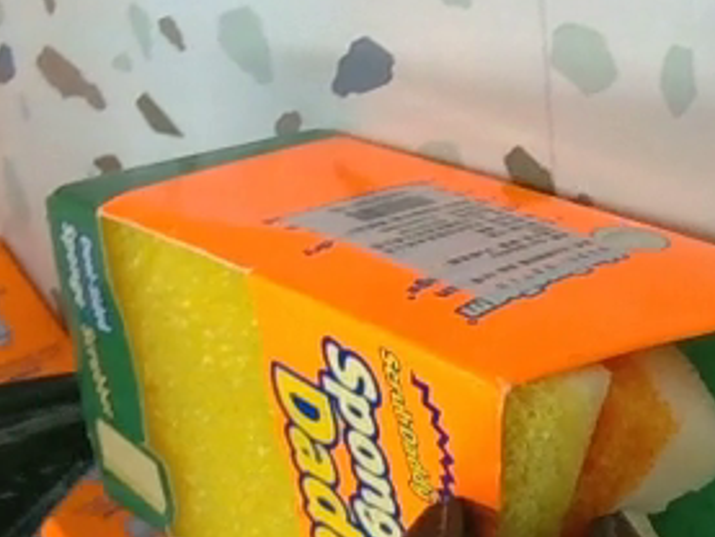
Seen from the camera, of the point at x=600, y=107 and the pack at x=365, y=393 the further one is the point at x=600, y=107.
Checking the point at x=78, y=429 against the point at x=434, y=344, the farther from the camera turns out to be the point at x=78, y=429.
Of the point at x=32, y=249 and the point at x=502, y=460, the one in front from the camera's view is the point at x=502, y=460.
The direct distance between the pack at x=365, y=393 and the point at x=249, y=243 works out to 3.8 cm.
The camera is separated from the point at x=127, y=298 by 19.0 cm.
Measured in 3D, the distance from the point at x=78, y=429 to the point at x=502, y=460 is 12.4 cm.
